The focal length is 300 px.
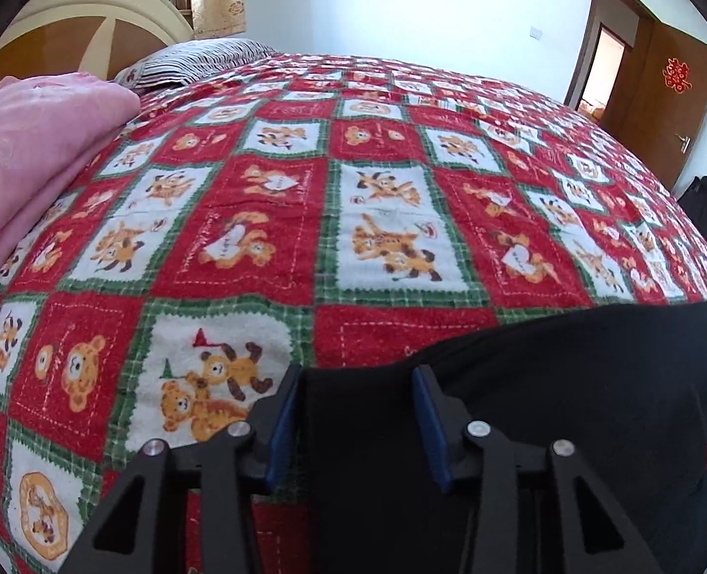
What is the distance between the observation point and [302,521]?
0.081 m

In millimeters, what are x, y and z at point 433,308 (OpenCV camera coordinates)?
(41, 11, 149)

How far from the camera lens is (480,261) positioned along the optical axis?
176mm

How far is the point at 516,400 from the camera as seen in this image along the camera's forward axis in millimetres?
107

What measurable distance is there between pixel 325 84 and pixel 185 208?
1.355ft

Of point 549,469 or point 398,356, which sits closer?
point 549,469

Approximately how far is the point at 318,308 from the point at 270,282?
0.099ft

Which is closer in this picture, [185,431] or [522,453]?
[522,453]

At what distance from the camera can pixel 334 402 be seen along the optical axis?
102mm

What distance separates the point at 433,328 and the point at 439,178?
15.6 cm

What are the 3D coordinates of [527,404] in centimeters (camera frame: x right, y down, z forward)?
(7.6, 5.1, 10.6)

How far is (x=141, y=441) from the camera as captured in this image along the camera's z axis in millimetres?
88

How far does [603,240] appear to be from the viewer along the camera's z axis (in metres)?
0.234

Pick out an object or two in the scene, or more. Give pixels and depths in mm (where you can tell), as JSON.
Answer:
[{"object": "brown wooden door", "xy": [677, 128]}, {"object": "bedspread", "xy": [269, 219], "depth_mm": 184}, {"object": "red paper double-happiness character", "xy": [675, 77]}, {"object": "black pants", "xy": [560, 379], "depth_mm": 115}]

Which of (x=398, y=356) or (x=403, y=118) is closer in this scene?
(x=398, y=356)

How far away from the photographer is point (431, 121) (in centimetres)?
33.5

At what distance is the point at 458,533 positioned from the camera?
71mm

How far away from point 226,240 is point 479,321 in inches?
6.02
